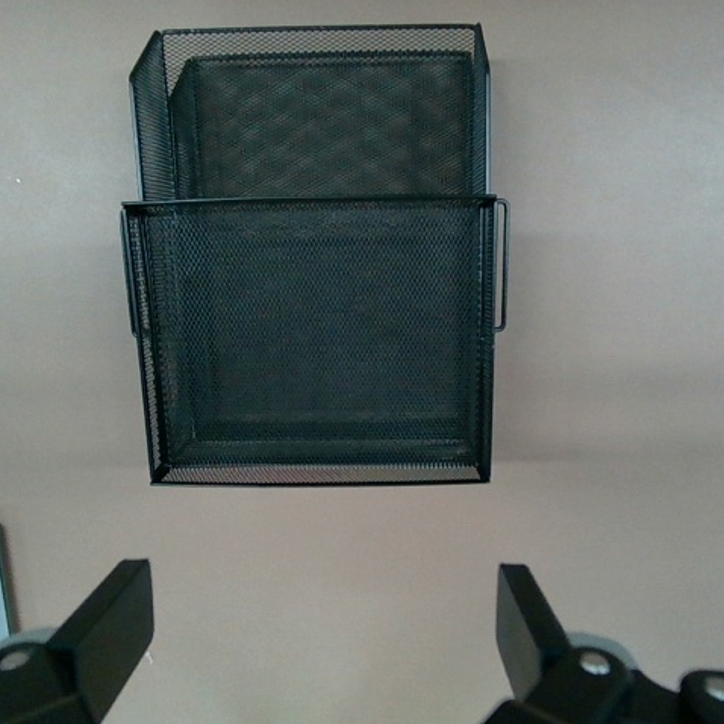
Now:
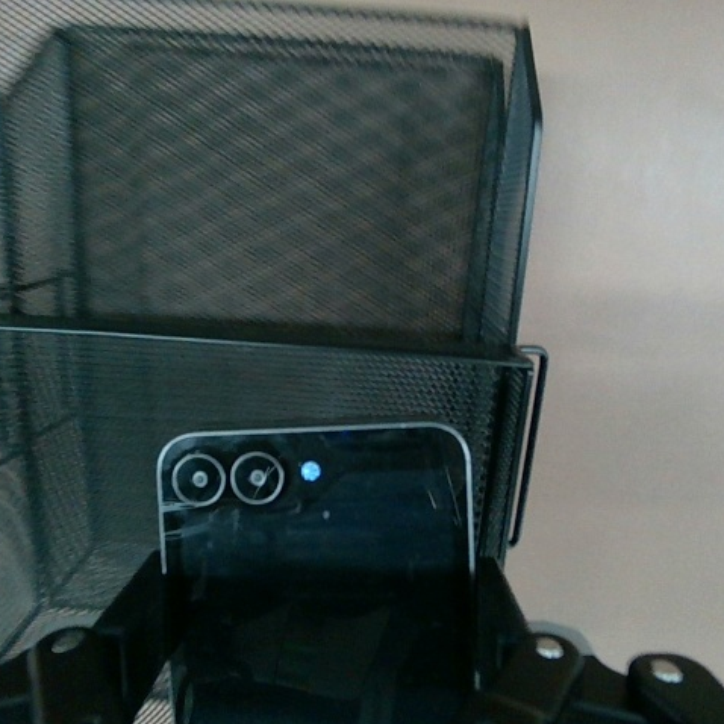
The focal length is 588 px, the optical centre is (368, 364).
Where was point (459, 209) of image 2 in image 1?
[452, 150]
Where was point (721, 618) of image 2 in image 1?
[678, 436]
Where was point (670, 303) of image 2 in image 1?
[603, 201]
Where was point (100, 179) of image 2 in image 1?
[216, 154]
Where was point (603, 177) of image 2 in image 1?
[545, 120]
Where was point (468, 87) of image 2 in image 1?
[449, 70]
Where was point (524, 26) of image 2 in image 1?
[478, 23]
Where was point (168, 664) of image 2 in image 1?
on the gripper
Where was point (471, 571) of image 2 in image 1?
on the gripper
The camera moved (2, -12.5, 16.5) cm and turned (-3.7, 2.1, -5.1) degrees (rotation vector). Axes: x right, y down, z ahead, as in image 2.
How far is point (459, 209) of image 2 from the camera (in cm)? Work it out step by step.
In image 1: (452, 150)
Lens distortion: small
Without the rotation = (452, 150) rotated by (3.7, -2.1, 5.1) degrees = (453, 115)
Shift in y = 115 - 209 = -94 px
Pixels from centre = 115 - 364 = -249 px
Depth = (focal length * move down - pixels from centre * move ahead) / shift = (588 * (-12.5) - (-249) * 16.5) / (-94) = (-7350 - (-4108.5)) / (-94) = -3241.5 / (-94) = 34.5 cm
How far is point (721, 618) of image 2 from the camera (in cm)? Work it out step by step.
In image 1: (678, 436)
Lens distortion: small
Without the rotation = (678, 436) rotated by (3.7, -2.1, 5.1) degrees = (643, 422)
Shift in y = 422 - 618 = -196 px
Pixels from centre = 422 - 364 = 58 px
Depth = (focal length * move down - pixels from centre * move ahead) / shift = (588 * (-12.5) - 58 * 16.5) / (-196) = (-7350 - 957) / (-196) = -8307 / (-196) = 42.4 cm
